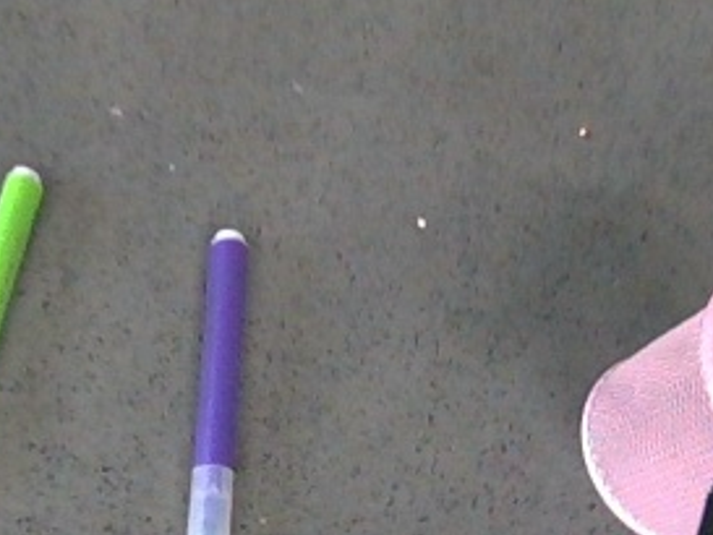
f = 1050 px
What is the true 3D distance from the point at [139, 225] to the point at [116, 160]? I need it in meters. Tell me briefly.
The point at [116, 160] lies at a distance from the point at [139, 225] of about 0.032 meters.
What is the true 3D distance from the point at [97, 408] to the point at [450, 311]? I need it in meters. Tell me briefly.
The point at [450, 311] lies at a distance from the point at [97, 408] of about 0.148 meters.
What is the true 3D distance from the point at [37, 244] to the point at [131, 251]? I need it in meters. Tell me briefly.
The point at [131, 251] lies at a distance from the point at [37, 244] of about 0.038 meters.
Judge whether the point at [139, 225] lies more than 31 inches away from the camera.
No
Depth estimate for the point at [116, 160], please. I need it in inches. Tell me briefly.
Measured from the camera, the point at [116, 160] is 16.8 inches away.
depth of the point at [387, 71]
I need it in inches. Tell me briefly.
From where the picture was taken, the point at [387, 71] is about 18.9 inches away.
